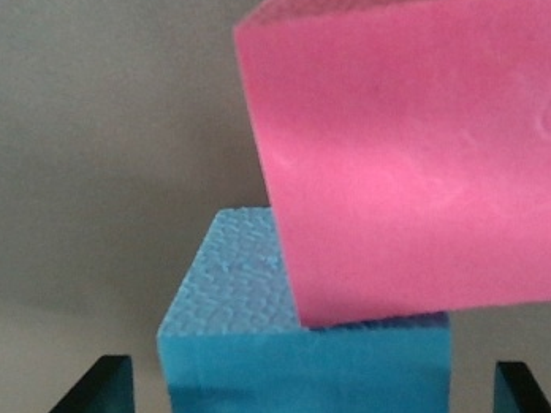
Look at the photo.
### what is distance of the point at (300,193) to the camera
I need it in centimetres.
About 11.0 cm.

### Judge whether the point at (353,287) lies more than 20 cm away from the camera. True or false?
False.

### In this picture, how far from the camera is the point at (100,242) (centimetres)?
About 19.2 cm.

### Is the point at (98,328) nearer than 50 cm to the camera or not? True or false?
True.

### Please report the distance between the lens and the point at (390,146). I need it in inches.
About 4.1 in.

